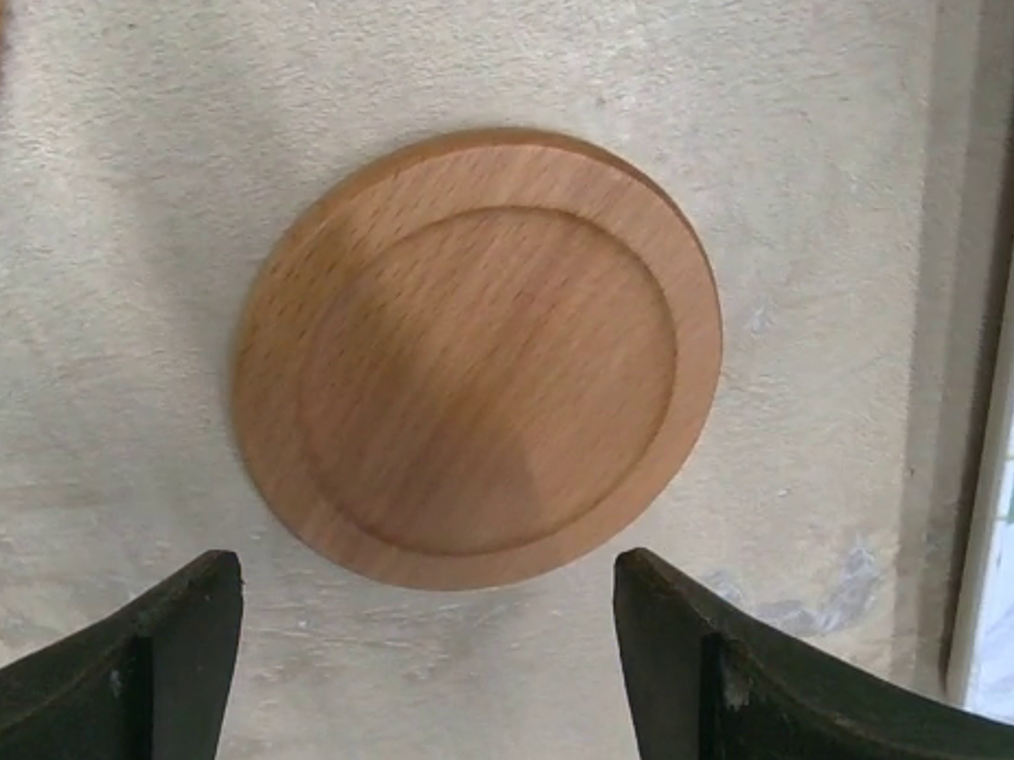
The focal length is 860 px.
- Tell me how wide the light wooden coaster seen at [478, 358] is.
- 0.087 m
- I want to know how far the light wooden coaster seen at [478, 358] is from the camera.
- 0.151 m
